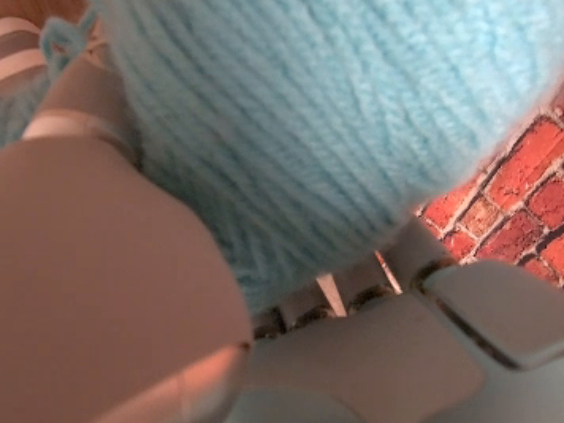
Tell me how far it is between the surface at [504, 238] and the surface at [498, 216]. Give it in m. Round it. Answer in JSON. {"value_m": 0.04}
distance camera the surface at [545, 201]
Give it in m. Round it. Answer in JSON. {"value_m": 0.55}
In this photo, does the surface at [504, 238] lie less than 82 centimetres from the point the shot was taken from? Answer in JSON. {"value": true}
